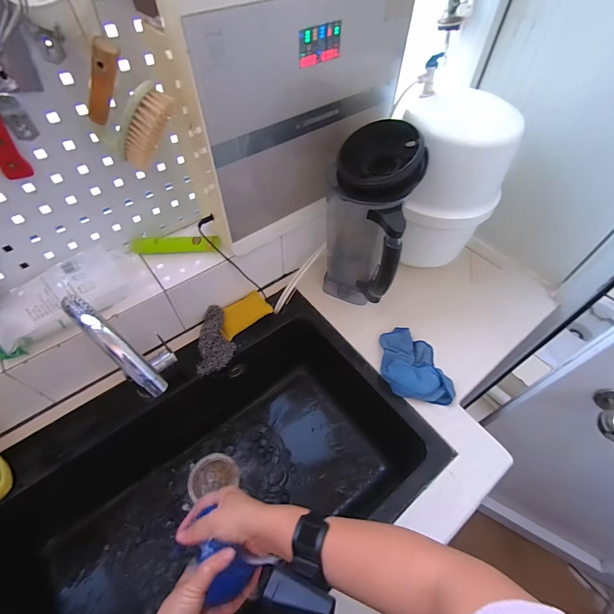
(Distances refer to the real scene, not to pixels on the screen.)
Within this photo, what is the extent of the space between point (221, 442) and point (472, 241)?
2.608ft

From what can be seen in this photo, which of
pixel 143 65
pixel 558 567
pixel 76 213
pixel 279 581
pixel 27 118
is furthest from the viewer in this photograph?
pixel 558 567

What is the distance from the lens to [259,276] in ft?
2.383

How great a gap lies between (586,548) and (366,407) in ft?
3.630

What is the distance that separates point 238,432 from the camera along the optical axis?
777 millimetres

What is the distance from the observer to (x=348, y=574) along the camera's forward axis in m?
0.334

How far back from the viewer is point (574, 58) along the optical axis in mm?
577

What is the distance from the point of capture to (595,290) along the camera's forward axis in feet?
2.300

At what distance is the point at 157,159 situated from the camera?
1.901 feet

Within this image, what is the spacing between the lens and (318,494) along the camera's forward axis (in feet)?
2.297

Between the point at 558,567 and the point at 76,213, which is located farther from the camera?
the point at 558,567

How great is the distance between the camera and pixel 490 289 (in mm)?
786

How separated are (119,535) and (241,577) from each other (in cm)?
42.0

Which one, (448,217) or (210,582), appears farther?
(448,217)

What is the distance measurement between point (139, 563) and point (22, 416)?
356 mm

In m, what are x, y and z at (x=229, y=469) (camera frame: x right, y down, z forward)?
(-0.171, 0.357, 0.726)

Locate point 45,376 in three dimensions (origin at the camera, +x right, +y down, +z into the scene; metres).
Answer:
(-0.447, 0.119, 0.565)

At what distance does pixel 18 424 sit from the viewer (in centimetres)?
58.3

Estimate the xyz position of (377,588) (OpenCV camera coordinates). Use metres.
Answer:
(0.067, 0.268, 0.315)

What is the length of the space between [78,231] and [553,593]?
1.749 meters

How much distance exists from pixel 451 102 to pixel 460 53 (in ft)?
0.472

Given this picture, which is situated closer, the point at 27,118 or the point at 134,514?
the point at 27,118

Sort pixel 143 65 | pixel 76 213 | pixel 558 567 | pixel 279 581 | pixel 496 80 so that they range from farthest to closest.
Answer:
pixel 558 567
pixel 496 80
pixel 76 213
pixel 143 65
pixel 279 581
